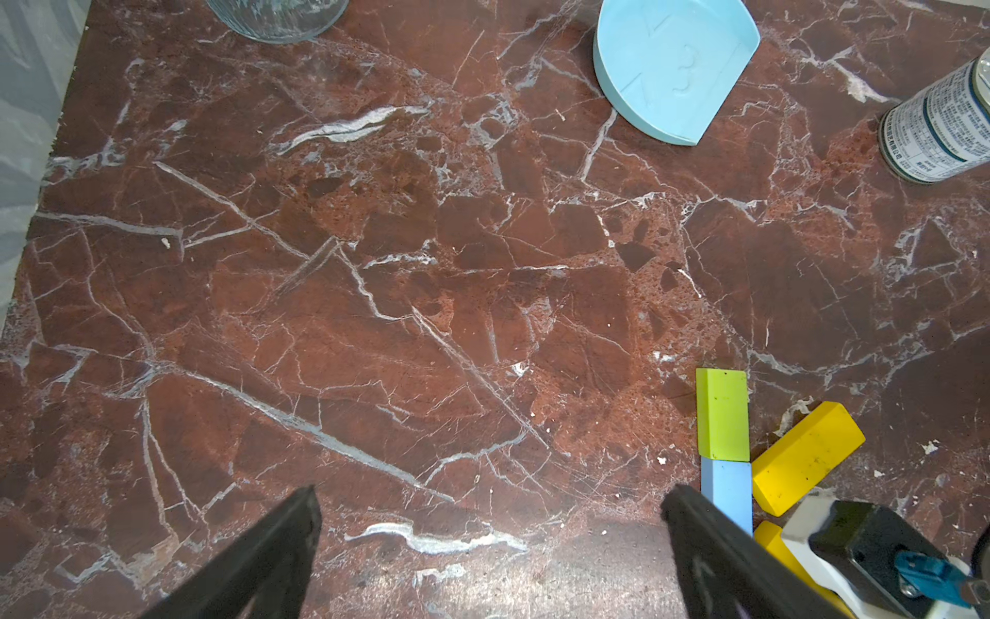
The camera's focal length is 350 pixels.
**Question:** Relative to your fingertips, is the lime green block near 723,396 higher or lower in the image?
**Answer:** The lime green block near 723,396 is higher in the image.

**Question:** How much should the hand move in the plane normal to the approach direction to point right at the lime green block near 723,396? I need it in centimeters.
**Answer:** The in-plane displacement from the gripper axis to the lime green block near 723,396 amounts to 17 centimeters right and 8 centimeters down.

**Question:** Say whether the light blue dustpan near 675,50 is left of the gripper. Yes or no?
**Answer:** no

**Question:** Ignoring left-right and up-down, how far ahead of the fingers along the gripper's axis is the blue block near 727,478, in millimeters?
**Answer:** Depth-wise, along the approach, the blue block near 727,478 lies in front of the fingers by 105 millimeters.

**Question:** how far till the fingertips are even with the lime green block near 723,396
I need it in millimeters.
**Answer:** In the pointing direction, the distance still to close between the jaws and the lime green block near 723,396 is 136 millimeters.

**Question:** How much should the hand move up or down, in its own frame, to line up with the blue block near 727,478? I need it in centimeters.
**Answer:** The up/down move of the end effector in its own frame that lines it up with the blue block near 727,478 is 12 centimeters down.

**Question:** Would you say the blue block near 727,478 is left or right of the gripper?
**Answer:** Relative to the end effector, the blue block near 727,478 falls on the right.

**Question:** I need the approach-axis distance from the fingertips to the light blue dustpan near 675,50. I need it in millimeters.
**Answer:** The gripper's remaining advance to be level with the light blue dustpan near 675,50 is 308 millimeters.

